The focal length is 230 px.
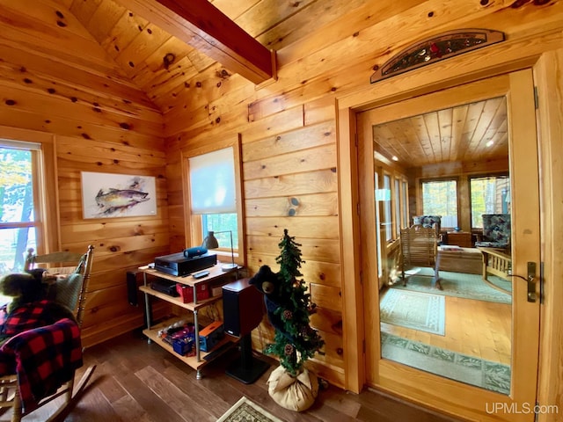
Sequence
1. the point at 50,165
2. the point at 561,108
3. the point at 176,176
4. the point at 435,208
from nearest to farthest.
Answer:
the point at 561,108
the point at 435,208
the point at 50,165
the point at 176,176

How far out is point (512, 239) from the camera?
4.03 feet

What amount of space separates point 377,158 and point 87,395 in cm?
275

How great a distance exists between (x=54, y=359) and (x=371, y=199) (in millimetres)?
2166

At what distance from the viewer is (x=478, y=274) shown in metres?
1.39

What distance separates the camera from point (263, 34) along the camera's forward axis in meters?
1.83

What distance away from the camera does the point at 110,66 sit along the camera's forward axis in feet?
8.25

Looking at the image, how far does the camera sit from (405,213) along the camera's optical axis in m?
1.64

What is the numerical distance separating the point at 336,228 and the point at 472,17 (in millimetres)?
1381

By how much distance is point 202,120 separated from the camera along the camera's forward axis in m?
2.51

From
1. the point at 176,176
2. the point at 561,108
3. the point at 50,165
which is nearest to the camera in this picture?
the point at 561,108

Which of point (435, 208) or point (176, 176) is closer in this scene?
point (435, 208)

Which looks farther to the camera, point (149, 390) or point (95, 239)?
point (95, 239)

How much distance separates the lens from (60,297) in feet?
5.42

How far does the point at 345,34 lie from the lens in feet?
5.08

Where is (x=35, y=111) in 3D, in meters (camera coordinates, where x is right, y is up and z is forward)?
(-2.28, 0.93, 2.10)

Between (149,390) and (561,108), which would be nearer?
(561,108)

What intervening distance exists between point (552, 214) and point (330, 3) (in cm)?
179

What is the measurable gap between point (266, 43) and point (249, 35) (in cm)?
22

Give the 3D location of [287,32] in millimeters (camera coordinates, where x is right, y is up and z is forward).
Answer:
(45, 1394, 1771)

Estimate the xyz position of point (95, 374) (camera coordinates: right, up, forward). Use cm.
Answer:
(-156, -137, 190)

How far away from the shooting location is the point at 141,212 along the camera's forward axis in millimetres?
2768

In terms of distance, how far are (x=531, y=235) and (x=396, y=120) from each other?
969mm
